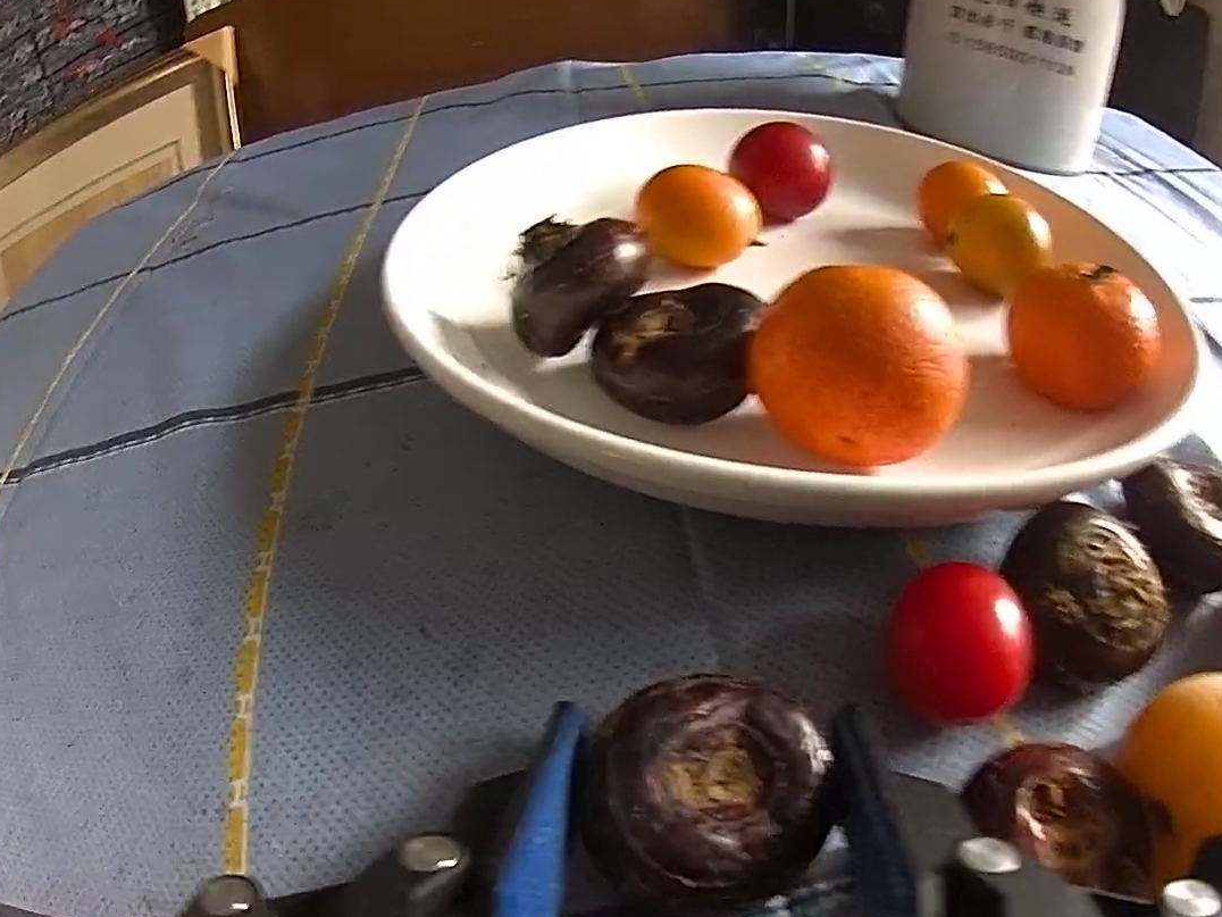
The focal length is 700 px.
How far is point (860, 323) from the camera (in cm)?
12.7
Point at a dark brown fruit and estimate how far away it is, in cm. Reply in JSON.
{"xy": [706, 800], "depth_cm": 10.0}
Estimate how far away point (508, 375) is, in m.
0.174
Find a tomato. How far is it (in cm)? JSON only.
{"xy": [959, 631], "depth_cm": 11.8}
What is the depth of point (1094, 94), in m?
0.319
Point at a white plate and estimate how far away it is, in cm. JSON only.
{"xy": [1015, 447], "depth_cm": 16.8}
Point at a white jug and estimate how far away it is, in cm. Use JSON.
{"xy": [972, 21], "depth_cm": 30.2}
